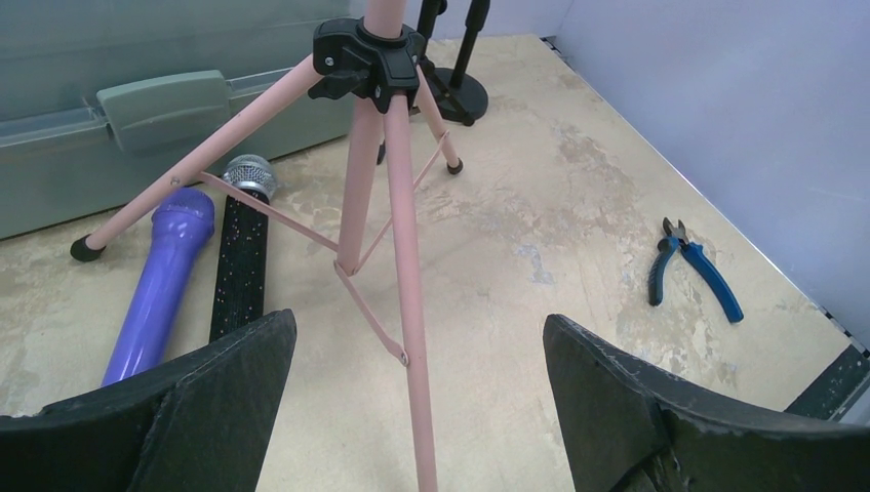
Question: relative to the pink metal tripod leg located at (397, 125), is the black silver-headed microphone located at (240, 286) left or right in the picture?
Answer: left

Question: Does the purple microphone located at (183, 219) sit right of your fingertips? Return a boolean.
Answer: false

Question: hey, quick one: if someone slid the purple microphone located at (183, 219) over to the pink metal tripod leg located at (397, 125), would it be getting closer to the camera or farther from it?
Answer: closer

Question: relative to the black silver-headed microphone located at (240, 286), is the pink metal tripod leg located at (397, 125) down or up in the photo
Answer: up

